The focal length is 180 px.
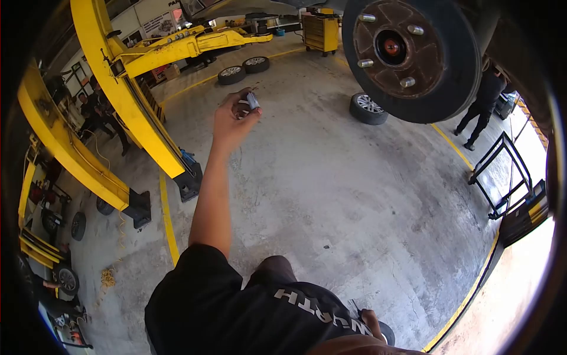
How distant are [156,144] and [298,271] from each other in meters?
1.52

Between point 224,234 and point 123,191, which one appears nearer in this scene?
point 224,234

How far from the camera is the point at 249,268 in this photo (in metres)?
1.33

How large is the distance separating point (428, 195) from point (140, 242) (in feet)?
10.47

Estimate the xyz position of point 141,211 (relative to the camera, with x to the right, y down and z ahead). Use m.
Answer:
(-1.639, 0.427, 1.583)

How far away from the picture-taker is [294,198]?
168.3cm

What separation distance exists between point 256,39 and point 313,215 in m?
1.41

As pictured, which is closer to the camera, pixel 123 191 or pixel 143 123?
pixel 143 123

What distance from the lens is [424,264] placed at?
1.17 metres

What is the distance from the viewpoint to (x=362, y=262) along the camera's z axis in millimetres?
1319

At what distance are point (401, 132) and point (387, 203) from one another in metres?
1.08

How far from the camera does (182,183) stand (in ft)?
5.34

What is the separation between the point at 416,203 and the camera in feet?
4.94

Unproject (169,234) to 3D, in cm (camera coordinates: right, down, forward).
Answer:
(-116.3, 61.2, 151.3)

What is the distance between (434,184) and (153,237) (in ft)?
10.41

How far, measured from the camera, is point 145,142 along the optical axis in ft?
3.50

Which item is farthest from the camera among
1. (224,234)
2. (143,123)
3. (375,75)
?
(143,123)

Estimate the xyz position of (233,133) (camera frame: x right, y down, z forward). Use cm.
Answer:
(-9.7, -7.9, 33.8)

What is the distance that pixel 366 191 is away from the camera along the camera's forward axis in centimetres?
166.2

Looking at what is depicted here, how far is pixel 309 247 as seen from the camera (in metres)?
1.42

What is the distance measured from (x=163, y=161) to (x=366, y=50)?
1580 millimetres

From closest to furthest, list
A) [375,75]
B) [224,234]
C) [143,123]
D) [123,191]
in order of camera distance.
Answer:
[375,75], [224,234], [143,123], [123,191]
